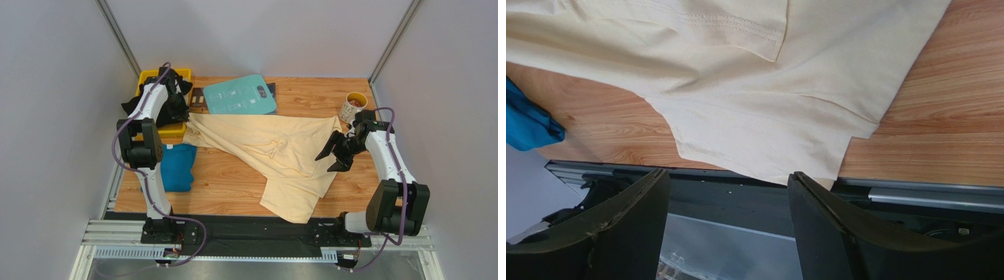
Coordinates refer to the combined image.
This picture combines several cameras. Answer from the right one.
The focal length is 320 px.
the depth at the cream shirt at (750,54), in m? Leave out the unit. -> 0.245
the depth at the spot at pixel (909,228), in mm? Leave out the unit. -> 320
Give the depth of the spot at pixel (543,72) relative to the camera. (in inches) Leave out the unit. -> 16.2
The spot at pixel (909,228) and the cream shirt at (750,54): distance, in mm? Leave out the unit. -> 224
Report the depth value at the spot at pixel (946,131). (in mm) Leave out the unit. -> 230
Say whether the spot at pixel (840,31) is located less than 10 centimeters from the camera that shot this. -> No.
